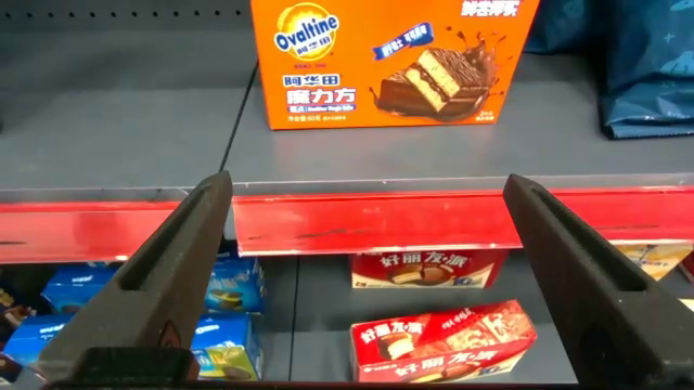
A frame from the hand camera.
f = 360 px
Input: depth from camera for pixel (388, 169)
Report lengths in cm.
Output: It's 22.5cm away.
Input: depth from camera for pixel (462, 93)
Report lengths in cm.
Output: It's 24.5cm away.
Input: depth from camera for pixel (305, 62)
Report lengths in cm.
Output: It's 22.4cm away.
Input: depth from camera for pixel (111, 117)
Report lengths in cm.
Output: It's 27.5cm away.
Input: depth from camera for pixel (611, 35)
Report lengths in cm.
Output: It's 27.9cm away.
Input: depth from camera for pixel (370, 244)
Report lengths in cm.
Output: It's 22.6cm away.
